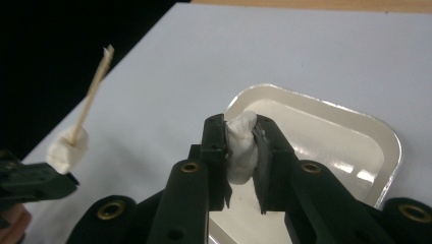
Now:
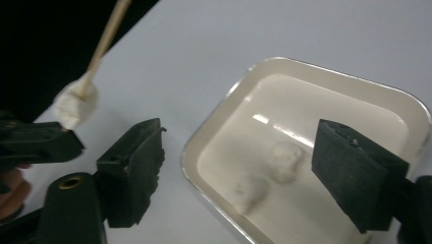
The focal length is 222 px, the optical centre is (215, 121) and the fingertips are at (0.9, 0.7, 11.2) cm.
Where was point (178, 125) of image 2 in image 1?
[172, 150]
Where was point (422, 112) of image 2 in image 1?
[393, 137]
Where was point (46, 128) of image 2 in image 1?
[42, 169]
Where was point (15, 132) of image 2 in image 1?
[13, 174]
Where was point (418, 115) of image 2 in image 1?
[390, 140]
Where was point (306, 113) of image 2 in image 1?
[290, 137]
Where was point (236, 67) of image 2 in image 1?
[227, 92]
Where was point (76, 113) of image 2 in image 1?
[67, 160]
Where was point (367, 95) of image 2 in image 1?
[345, 120]
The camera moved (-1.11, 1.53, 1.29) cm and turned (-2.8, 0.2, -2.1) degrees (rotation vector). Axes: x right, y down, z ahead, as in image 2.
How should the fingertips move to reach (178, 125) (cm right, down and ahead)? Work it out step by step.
In image 1: (172, 150)
Lens distortion: small
Corrected for the turn = (172, 150) rotated by (2.8, -0.2, 2.1) degrees = (171, 137)
Shift in y = 137 - 125 = 12 px
Pixels from centre = 137 - 121 = 16 px
Depth = (focal length × move down - pixels from centre × move ahead) / shift = (222 × 1.53 - 16 × 1.29) / 12 = (339.66 - 20.64) / 12 = 319.02 / 12 = 26.6 cm
Right of the camera = (x - centre x) × depth / focal length = (178 - 215) × 26.6 / 222 = -4.4 cm
Down from the camera = (y - centre y) × depth / focal length = (125 - 121) × 26.6 / 222 = 0.5 cm
Offset = (right, down, depth) - fingertips = (-4.4, 0.5, 26.6) - (0.9, 0.7, 11.2) = (-5.3, -0.2, 15.4) cm
Would the fingertips close on that exact spot? no
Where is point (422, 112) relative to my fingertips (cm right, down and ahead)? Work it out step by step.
In image 1: (393, 137)
Lens distortion: small
Corrected for the turn = (393, 137) rotated by (2.8, -0.2, 2.1) degrees = (391, 133)
Shift in x = 391 - 422 = -31 px
Pixels from centre = 391 - 215 = 176 px
Depth = (focal length × move right - pixels from centre × move ahead) / shift = (222 × (-1.11) - 176 × 1.29) / (-31) = (-246.42 - 227.04) / (-31) = -473.46 / (-31) = 15.3 cm
Right of the camera ≈ 14.4 cm
Down from the camera ≈ -0.7 cm
Offset = (right, down, depth) - fingertips = (14.4, -0.7, 15.3) - (0.9, 0.7, 11.2) = (13.5, -1.4, 4.1) cm
Would the fingertips close on that exact spot? no
